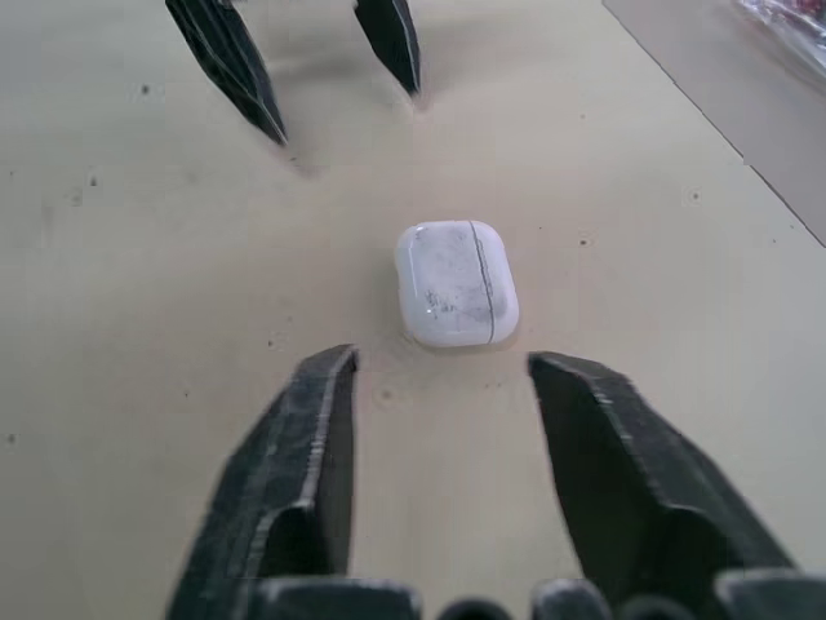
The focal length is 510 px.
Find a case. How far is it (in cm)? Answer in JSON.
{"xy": [454, 283], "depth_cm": 19.4}
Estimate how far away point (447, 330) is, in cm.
18.8
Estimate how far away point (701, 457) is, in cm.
6.4
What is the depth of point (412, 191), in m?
0.219
